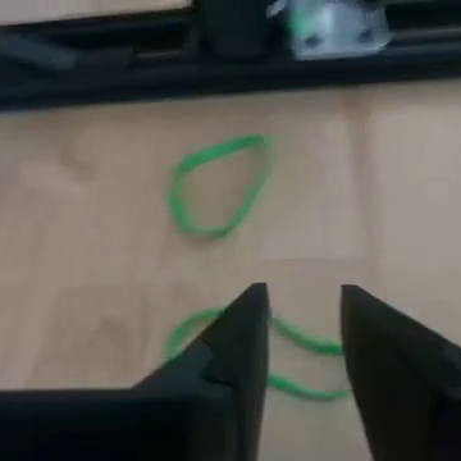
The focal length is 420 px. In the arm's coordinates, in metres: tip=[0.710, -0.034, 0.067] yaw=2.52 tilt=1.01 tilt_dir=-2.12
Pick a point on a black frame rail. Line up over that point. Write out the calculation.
Black frame rail: at (168, 51)
Where the gripper would land: (312, 377)
Offset right in the image ≈ -0.074 m
Offset up in the image ≈ 0.191 m
Image right, in the arm's axes = (cos(yaw), sin(yaw)) = (cos(2.52), sin(2.52)) = (-0.813, 0.582)
Image up, in the arm's axes = (-sin(yaw), cos(yaw)) = (-0.582, -0.813)
Move = offset right * image right + offset up * image up = -0.074 * (-0.813, 0.582) + 0.191 * (-0.582, -0.813) = (-0.051, -0.198) m
Target = tip + move = (0.710, -0.034) + (-0.051, -0.198) = (0.659, -0.232) m
Length of the move = sqrt((-0.051)^2 + (-0.198)^2) = 0.204 m
Lined up to begin with (within 0.02 m)? 0.204 >= 0.02, so no
